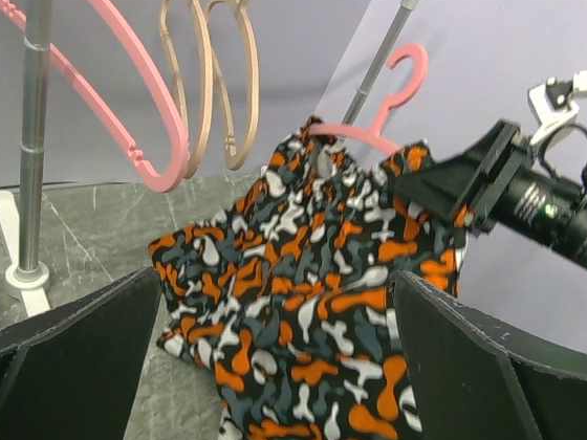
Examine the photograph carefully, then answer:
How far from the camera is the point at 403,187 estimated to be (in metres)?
0.410

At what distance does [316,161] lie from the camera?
2.027 feet

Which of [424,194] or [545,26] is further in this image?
[545,26]

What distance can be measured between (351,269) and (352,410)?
0.144 metres

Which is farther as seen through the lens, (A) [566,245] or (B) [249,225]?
(B) [249,225]

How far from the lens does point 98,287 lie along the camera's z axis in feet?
2.165

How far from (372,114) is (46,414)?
3.013ft

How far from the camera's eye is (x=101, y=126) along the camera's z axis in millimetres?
767

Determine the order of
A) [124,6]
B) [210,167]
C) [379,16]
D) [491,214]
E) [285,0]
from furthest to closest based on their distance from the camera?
[210,167]
[379,16]
[285,0]
[124,6]
[491,214]

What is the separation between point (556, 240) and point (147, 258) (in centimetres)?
63.2

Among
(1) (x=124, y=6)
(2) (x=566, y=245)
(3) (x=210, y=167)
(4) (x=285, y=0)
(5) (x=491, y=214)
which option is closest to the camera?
(2) (x=566, y=245)

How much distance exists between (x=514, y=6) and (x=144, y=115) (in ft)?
2.251

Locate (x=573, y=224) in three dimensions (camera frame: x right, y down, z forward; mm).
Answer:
(227, 4, 330)

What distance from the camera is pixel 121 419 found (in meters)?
0.115

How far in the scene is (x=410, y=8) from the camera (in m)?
0.675

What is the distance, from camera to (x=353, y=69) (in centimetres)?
94.3

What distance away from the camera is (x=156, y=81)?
1.116 feet

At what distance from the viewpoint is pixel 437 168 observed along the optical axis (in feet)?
1.291

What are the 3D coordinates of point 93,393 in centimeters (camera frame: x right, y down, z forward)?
(-4.9, 4.3, 9.9)

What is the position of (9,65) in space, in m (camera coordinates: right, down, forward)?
(-0.415, -0.226, 0.599)

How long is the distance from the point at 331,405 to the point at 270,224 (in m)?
0.285

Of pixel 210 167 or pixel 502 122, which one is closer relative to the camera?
pixel 502 122

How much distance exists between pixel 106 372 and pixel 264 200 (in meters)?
0.549
